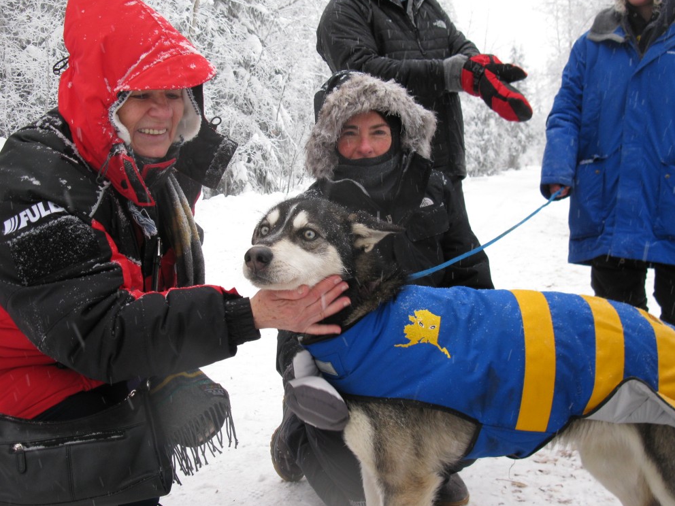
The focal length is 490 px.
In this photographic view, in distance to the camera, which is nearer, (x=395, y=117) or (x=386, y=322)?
(x=386, y=322)

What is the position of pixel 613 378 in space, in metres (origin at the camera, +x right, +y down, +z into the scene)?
(1.11, 0.51, 1.99)

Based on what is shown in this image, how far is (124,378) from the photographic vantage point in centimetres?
191

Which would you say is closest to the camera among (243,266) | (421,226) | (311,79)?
(243,266)

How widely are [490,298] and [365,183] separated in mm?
1171

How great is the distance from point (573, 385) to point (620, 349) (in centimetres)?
24

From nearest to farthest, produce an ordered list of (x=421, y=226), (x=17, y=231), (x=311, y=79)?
1. (x=17, y=231)
2. (x=421, y=226)
3. (x=311, y=79)

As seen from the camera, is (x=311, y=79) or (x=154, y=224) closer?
(x=154, y=224)

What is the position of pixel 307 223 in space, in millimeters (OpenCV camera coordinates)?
(-148, -145, 2402)

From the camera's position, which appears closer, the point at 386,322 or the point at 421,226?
the point at 386,322

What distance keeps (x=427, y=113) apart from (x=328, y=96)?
0.66 m

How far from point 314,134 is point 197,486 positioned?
7.41ft

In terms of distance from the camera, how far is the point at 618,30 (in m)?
3.16

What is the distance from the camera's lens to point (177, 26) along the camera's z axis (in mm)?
13827

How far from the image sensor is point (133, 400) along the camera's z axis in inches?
87.6

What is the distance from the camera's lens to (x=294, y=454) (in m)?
2.77

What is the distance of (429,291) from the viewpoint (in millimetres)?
2284

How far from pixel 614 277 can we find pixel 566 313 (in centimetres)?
148

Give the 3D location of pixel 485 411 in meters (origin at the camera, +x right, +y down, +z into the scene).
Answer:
(0.63, 0.67, 2.08)

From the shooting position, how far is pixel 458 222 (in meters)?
3.22

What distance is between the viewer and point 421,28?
377 cm

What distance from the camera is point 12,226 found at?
1792mm

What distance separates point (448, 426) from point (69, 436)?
1.59 metres
